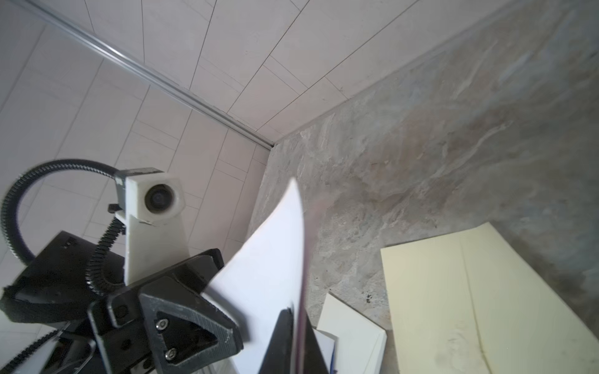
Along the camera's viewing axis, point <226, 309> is 0.132m out.
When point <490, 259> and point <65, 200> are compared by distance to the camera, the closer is point <490, 259>.
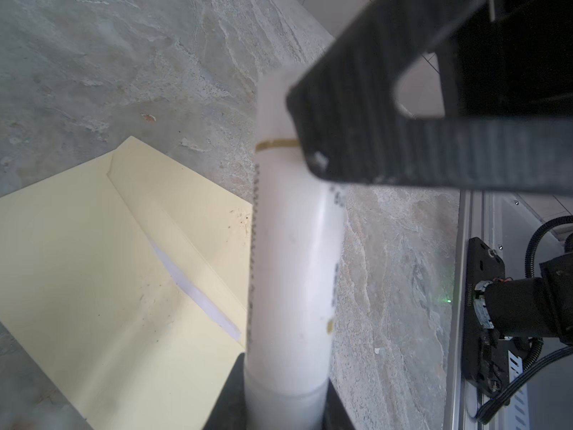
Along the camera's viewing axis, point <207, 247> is 0.198m out.
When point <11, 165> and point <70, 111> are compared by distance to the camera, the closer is point <11, 165>.
